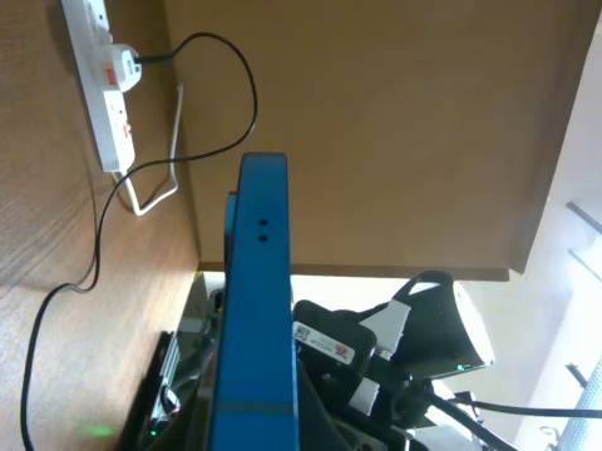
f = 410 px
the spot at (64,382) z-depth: 400 millimeters.
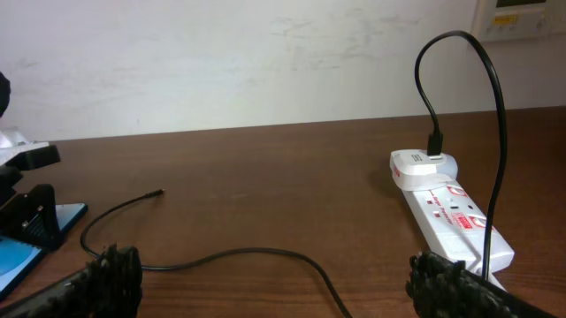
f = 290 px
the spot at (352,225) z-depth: 342 millimeters.
